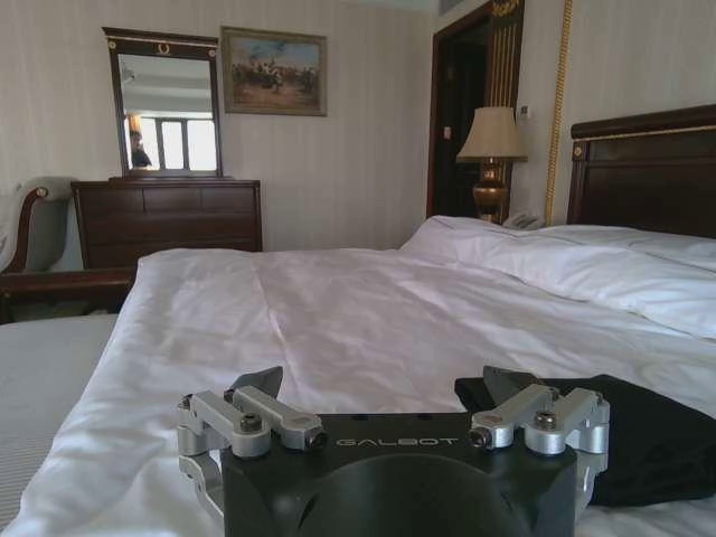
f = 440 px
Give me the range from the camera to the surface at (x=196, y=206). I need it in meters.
Approximately 2.98 meters
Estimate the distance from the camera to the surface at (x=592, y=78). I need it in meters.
Approximately 2.29 meters
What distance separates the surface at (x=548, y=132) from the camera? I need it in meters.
Approximately 2.60 meters
